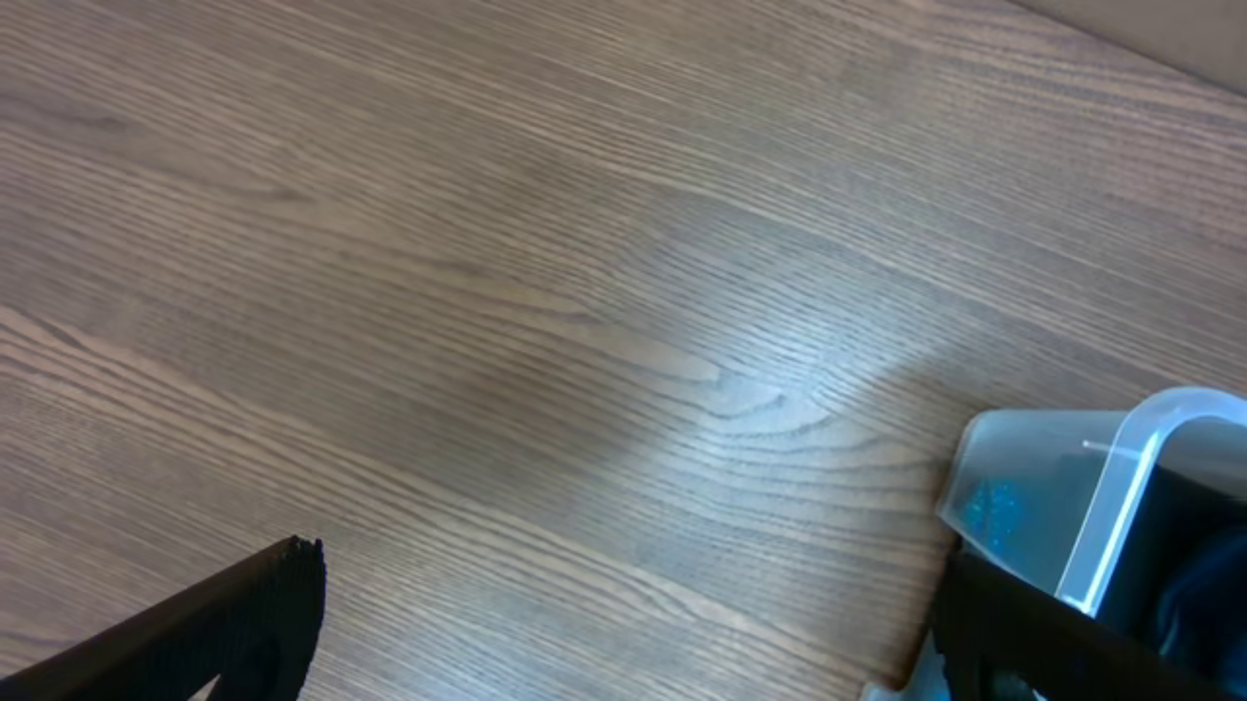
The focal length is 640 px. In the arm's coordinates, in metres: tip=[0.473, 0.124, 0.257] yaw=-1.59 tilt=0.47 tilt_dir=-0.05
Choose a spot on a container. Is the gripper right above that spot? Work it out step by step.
Container: at (1092, 489)
Where the gripper would land: (616, 419)
Gap right in the picture ≈ 0.174 m
Gap up in the picture ≈ -0.014 m
Picture right, in the arm's axes = (cos(yaw), sin(yaw)) = (cos(-1.59), sin(-1.59)) = (-0.019, -1.000)
Picture up, in the arm's axes = (-sin(yaw), cos(yaw)) = (1.000, -0.019)
Move = gap right · picture right + gap up · picture up = 0.174 · (-0.019, -1.000) + (-0.014) · (1.000, -0.019) = (-0.017, -0.174) m
Goal = tip + move = (0.473, 0.124) + (-0.017, -0.174) = (0.456, -0.050) m
Length of the move = √((-0.017)² + (-0.174)²) = 0.175 m
Lined up (within 0.02 m)? 0.175 ≥ 0.02, so no
